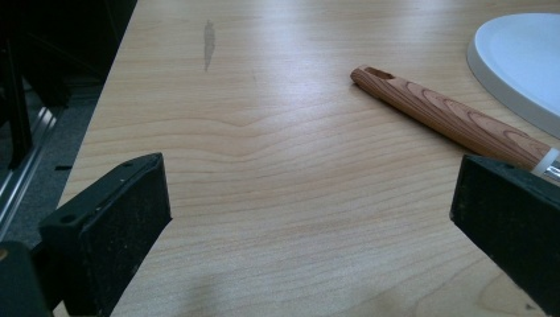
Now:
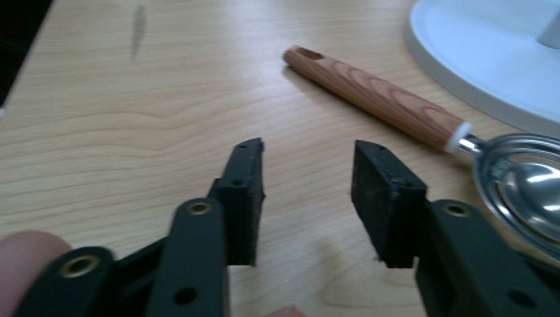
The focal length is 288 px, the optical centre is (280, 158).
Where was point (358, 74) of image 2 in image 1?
[432, 95]
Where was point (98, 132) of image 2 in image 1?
[180, 136]
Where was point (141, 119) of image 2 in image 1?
[220, 126]
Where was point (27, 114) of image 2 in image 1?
[115, 115]
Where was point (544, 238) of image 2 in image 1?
out of view
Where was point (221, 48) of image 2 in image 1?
[288, 63]
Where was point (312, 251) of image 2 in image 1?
[399, 267]
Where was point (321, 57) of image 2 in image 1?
[391, 77]
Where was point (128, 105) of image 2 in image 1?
[206, 112]
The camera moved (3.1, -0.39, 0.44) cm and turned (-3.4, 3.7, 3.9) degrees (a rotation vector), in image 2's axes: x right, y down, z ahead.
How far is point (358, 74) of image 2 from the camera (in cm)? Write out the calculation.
Match in image 1: (432, 95)
Lens distortion: small
Without the rotation = (432, 95) rotated by (3.4, -3.7, -3.9) degrees = (406, 70)
Disparity in x = 406 − 358 = 48 px
Pixels from centre = 406 − 280 = 126 px
Depth = (focal length × move right − pixels from centre × move ahead) ÷ disparity = (288 × 3.1 − 126 × 0.44) ÷ 48 = (892.8 − 55.44) ÷ 48 = 837.36 ÷ 48 = 17.4 cm
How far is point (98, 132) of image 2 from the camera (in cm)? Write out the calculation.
Match in image 1: (180, 136)
Lens distortion: small
Without the rotation = (180, 136) rotated by (3.4, -3.7, -3.9) degrees = (156, 126)
Disparity in x = 156 − 98 = 58 px
Pixels from centre = 156 − 280 = -124 px
Depth = (focal length × move right − pixels from centre × move ahead) ÷ disparity = (288 × 3.1 − (-124) × 0.44) ÷ 58 = (892.8 − (-54.56)) ÷ 58 = 947.36 ÷ 58 = 16.3 cm
